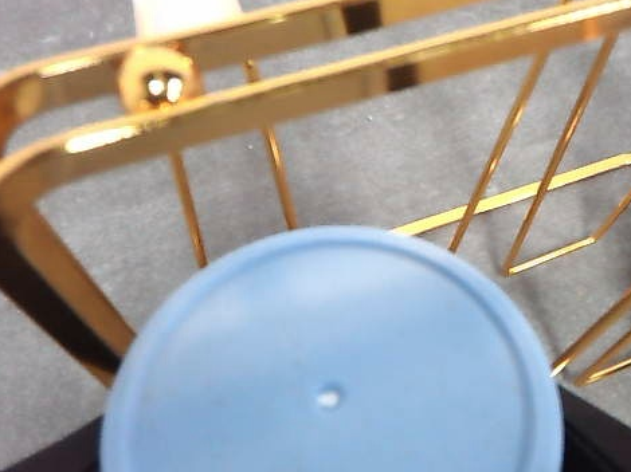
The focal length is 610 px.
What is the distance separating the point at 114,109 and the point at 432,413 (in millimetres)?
269

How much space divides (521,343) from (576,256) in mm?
191

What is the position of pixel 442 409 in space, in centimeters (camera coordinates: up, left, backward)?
(-2.4, -1.7, -8.1)

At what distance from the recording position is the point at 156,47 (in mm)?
81

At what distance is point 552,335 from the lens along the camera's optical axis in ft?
0.782

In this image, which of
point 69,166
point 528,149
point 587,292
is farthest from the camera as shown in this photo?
point 528,149

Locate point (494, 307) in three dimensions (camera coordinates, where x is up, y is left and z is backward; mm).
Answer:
(-11, -27, -89)

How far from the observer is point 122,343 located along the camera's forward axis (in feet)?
0.368

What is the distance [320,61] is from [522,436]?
0.899 ft

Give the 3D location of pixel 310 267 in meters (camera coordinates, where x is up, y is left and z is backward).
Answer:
(-0.005, 0.001, -0.095)

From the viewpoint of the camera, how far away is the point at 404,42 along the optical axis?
1.082 ft

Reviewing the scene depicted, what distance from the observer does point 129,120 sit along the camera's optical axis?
0.075 m

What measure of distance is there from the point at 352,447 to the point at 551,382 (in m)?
0.029

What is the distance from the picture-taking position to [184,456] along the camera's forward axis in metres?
0.078

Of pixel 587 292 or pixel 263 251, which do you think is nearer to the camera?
pixel 263 251

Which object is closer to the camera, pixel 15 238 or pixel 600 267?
pixel 15 238

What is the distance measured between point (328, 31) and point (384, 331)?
0.142 ft

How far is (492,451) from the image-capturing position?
0.252 ft

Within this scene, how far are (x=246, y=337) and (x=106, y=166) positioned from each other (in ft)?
0.100

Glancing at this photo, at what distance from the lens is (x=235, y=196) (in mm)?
279

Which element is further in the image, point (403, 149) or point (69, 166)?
point (403, 149)

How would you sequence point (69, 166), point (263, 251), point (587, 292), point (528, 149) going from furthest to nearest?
point (528, 149), point (587, 292), point (263, 251), point (69, 166)

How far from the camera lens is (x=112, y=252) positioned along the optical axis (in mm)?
265
